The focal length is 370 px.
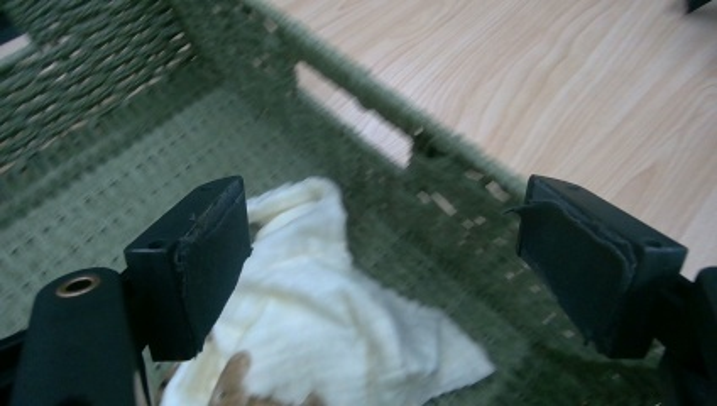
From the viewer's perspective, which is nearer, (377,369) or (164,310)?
(164,310)

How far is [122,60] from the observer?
270mm

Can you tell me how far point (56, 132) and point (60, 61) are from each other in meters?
0.06

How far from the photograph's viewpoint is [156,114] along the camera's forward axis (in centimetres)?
28.9

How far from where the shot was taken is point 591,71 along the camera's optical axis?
1.040 feet

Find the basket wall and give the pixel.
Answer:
[381, 141]

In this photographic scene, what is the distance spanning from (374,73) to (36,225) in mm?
273

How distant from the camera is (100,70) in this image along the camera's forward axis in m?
0.26

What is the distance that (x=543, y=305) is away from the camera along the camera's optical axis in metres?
0.18

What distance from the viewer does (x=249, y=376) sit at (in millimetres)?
175

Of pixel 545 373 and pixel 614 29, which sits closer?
pixel 545 373

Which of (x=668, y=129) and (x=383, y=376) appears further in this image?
(x=668, y=129)

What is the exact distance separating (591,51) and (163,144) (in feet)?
1.22

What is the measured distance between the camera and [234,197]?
0.09m

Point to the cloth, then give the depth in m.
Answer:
[322,330], 0.187 m

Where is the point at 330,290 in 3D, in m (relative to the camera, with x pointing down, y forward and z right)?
(0.046, 0.195, -0.015)

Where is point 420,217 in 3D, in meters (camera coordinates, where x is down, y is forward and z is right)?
(0.008, 0.210, 0.035)

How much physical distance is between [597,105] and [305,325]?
0.29m

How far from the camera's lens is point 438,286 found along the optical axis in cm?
22.9
